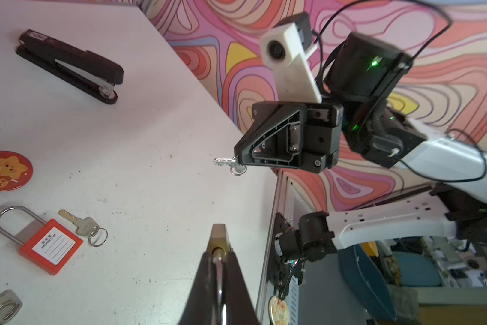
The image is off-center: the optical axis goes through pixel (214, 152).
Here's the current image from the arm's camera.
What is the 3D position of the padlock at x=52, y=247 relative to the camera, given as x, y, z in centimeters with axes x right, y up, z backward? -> [-18.8, -10.2, -22.9]
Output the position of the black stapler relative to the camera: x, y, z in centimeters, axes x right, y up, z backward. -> [-21.9, 12.7, -34.8]
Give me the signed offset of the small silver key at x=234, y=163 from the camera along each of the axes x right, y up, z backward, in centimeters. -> [1.7, -1.2, -20.3]
